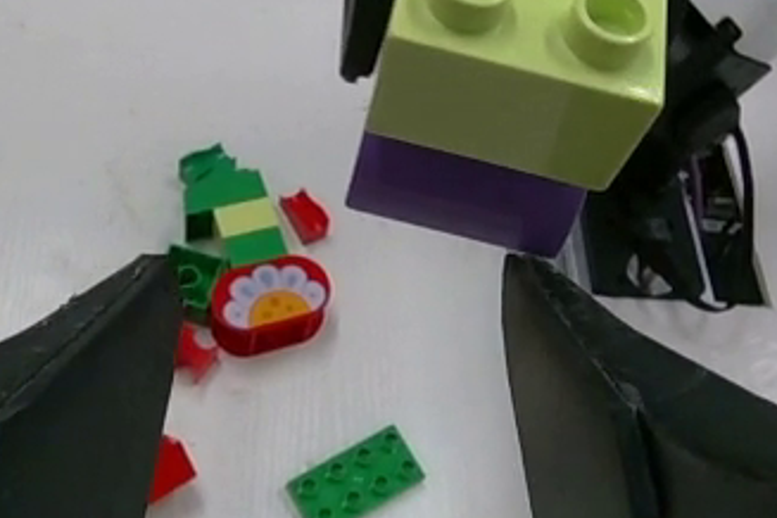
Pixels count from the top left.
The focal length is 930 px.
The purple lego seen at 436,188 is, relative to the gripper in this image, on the right.
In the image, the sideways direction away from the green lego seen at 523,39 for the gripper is left.
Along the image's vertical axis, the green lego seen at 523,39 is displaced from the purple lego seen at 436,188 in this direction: up.
